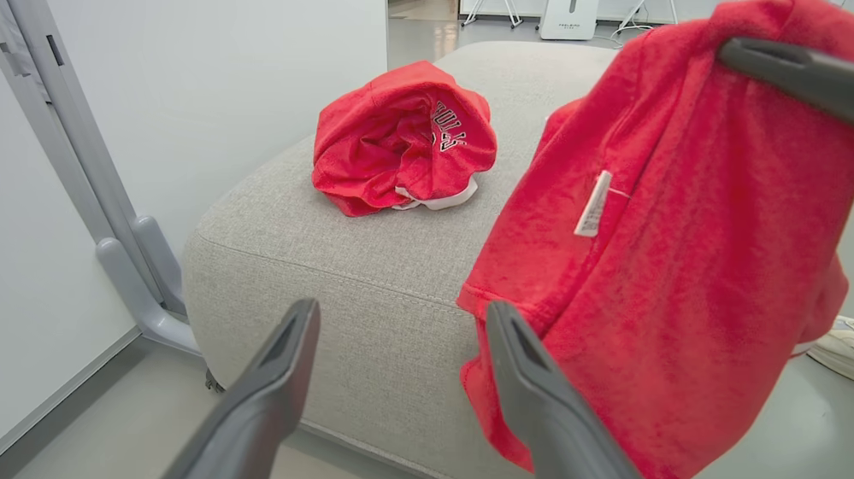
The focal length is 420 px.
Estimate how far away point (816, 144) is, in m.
0.15
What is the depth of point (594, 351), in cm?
19.2
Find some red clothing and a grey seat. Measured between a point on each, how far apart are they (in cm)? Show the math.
Red clothing: at (674, 302), depth ≈ 18.6 cm
Grey seat: at (278, 251), depth ≈ 40.8 cm
Difference in the image plane ≈ 24.1 cm
Depth difference = 40.8 - 18.6 = 22.2 cm
Straight-line distance = √(difference in the image plane² + depth difference²) = √(24.1² + 22.2²) = 32.8 cm
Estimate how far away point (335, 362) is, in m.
0.40
